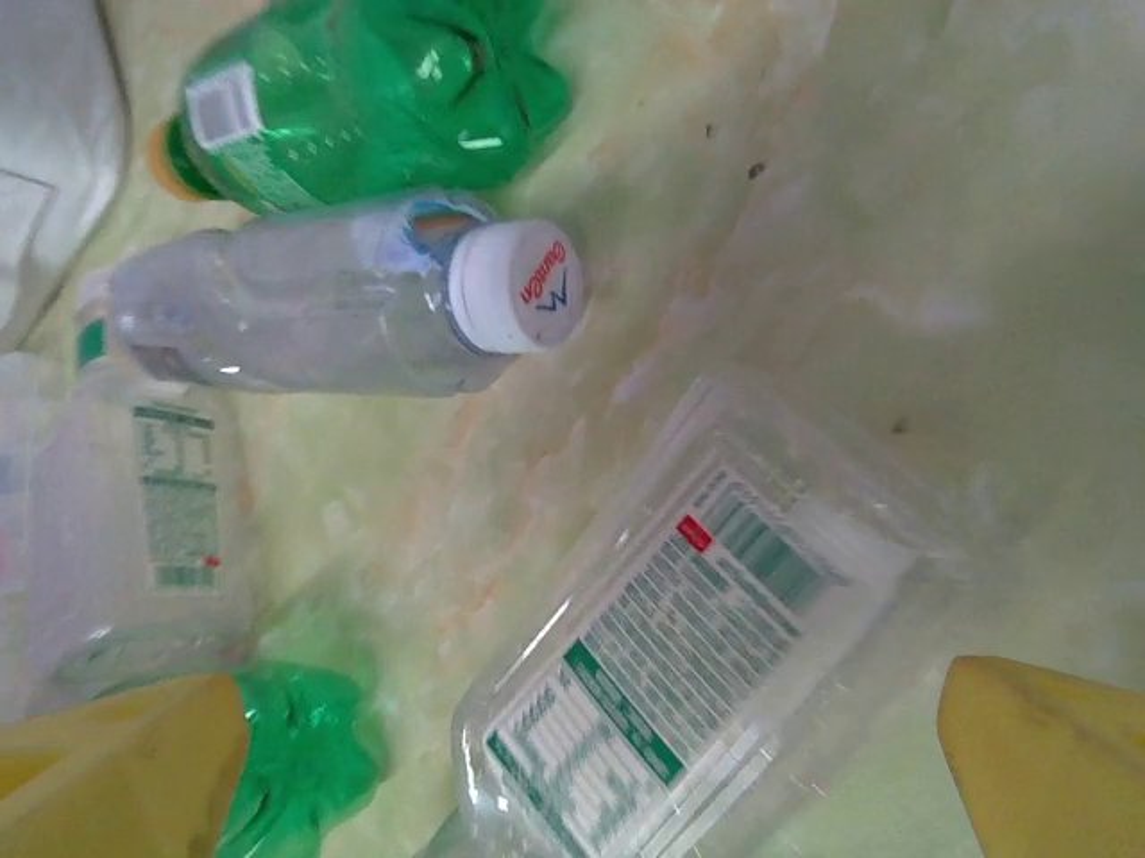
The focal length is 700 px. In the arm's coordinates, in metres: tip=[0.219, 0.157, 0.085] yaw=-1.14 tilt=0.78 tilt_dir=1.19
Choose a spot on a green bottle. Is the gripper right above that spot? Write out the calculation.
Green bottle: at (328, 102)
Going straight down, the gripper lands at: (732, 639)
Error right in the picture ≈ -0.094 m
Error up in the picture ≈ 0.130 m
Picture right, in the arm's axes = (cos(yaw), sin(yaw)) = (cos(-1.14), sin(-1.14)) = (0.418, -0.909)
Picture up, in the arm's axes = (-sin(yaw), cos(yaw)) = (0.909, 0.418)
Move = error right × picture right + error up × picture up = -0.094 × (0.418, -0.909) + 0.130 × (0.909, 0.418) = (0.079, 0.140) m
New position = tip + move = (0.219, 0.157) + (0.079, 0.140) = (0.298, 0.297) m
Distance to move = √(0.079² + 0.140²) = 0.161 m
Lined up (within 0.02 m)? 0.161 ≥ 0.02, so no
